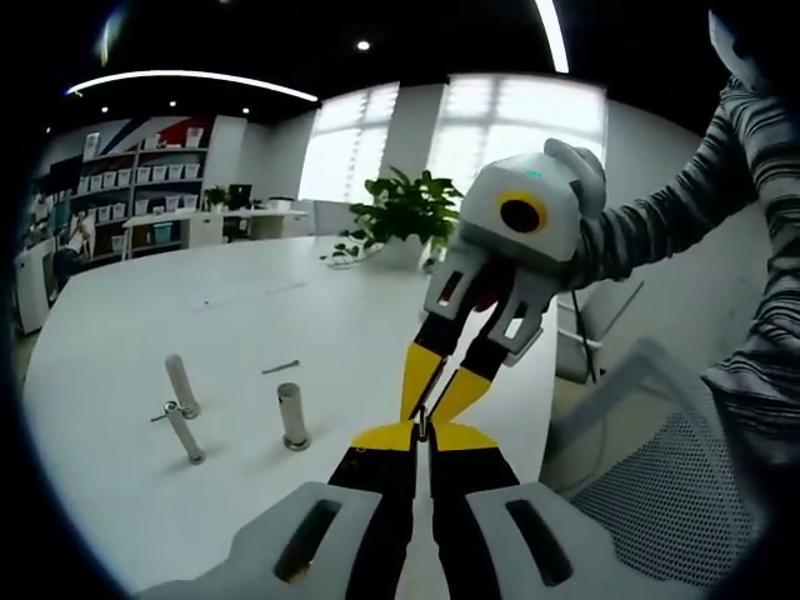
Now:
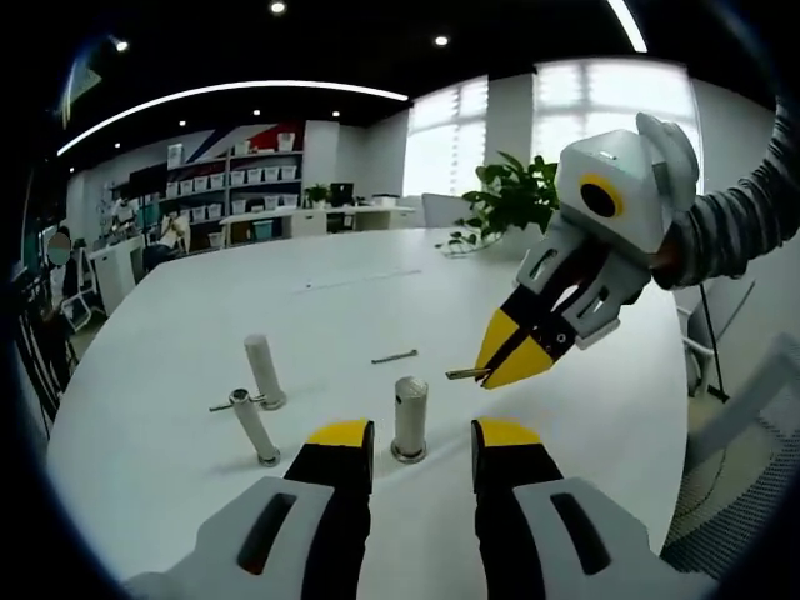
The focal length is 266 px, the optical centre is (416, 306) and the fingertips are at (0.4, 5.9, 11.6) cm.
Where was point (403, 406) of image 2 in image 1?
[285, 405]
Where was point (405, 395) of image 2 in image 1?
[284, 397]
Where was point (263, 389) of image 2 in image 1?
[182, 400]
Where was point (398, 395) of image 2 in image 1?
[280, 397]
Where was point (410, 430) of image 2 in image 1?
[295, 424]
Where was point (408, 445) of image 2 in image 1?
[295, 436]
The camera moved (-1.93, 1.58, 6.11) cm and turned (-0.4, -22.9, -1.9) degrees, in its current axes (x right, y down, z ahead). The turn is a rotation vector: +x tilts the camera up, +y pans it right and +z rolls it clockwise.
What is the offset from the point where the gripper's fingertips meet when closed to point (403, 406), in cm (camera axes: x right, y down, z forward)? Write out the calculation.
In image 1: (285, 405)
Lens distortion: too large to triangulate
Depth by eye ≈ 14.5 cm
Right of the camera ≈ -0.8 cm
Down from the camera ≈ 5.8 cm
Offset = (right, down, depth) − fingertips = (-0.8, 5.8, 14.5) − (0.4, 5.9, 11.6) = (-1.2, -0.1, 2.9) cm
Between the fingers? no
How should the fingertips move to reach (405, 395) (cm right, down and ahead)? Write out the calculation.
In image 1: (284, 397)
Lens distortion: too large to triangulate
Depth by eye ≈ 14.3 cm
Right of the camera ≈ -0.6 cm
Down from the camera ≈ 5.0 cm
Offset = (right, down, depth) − fingertips = (-0.6, 5.0, 14.3) − (0.4, 5.9, 11.6) = (-1.0, -0.9, 2.7) cm
Between the fingers? no
